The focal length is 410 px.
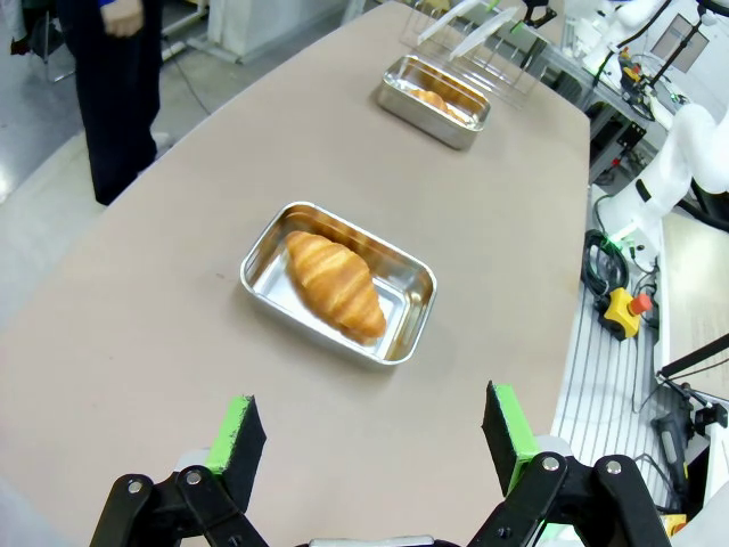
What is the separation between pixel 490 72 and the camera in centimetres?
83.3

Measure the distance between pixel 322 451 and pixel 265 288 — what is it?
0.177 m

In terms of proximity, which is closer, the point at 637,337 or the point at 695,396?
the point at 695,396

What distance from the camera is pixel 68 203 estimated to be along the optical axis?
1297 millimetres

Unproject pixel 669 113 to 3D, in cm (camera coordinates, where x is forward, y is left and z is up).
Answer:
(154.7, -152.4, 83.1)

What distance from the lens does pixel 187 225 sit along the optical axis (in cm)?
44.1

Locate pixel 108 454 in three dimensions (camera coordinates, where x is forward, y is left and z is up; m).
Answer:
(0.306, 0.235, -0.160)

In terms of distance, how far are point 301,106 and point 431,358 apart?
415 mm

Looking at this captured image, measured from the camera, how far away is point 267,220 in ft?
1.563

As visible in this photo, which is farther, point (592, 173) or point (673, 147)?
point (592, 173)

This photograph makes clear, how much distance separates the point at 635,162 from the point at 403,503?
2.727 meters

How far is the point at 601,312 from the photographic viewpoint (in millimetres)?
766

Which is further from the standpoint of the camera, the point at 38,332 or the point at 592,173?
the point at 592,173

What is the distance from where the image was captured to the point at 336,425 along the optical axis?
0.387m

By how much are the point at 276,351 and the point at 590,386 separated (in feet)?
1.932

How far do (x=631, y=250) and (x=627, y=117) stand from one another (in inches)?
54.01

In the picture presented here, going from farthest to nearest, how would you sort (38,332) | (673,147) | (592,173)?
(592,173), (673,147), (38,332)

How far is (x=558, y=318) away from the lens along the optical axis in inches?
21.33

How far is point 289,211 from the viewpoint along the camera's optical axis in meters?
0.439

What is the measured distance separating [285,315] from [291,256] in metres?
0.074

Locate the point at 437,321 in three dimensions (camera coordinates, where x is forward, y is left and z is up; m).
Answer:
(0.478, -0.086, -0.050)

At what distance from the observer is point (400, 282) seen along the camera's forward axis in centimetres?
46.3

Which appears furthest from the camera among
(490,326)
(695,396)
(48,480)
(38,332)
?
(695,396)
